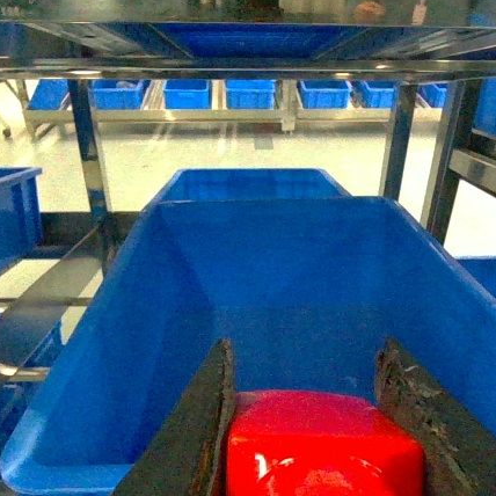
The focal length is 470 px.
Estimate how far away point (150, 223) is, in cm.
57.2
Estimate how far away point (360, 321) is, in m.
0.643
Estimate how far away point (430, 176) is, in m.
1.035
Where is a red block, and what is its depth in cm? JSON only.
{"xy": [325, 451], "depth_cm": 7.1}
